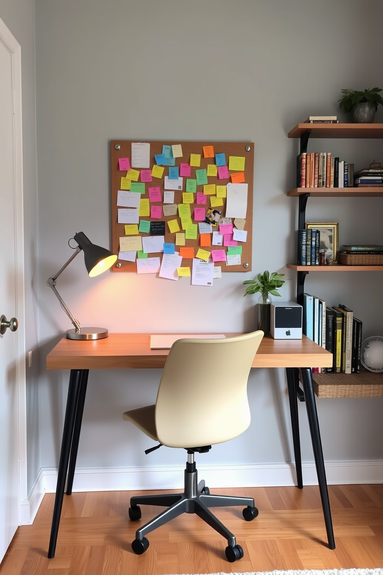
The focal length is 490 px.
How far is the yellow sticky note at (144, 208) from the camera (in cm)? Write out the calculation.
Endpoints: (144, 198), (144, 216)
Actual span: about 9.8 cm
Span in the image = 216 - 198 = 18 px
Depth = focal length * actual span / span in the image = 490 * 9.8 / 18 = 266.8 cm
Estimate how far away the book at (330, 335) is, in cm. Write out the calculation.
Endpoints: (330, 308), (329, 372)
Actual span: about 33.8 cm
Span in the image = sqrt((330 - 329)^2 + (372 - 308)^2) = 64 px
Depth = focal length * actual span / span in the image = 490 * 33.8 / 64 = 258.8 cm
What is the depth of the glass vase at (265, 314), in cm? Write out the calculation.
Endpoints: (266, 294), (265, 335)
Actual span: about 22.0 cm
Span in the image = sqrt((266 - 265)^2 + (335 - 294)^2) = 41 px
Depth = focal length * actual span / span in the image = 490 * 22.0 / 41 = 262.9 cm
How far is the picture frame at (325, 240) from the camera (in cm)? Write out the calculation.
Endpoints: (325, 222), (325, 264)
Actual span: about 23.0 cm
Span in the image = 264 - 222 = 42 px
Depth = focal length * actual span / span in the image = 490 * 23.0 / 42 = 268.3 cm
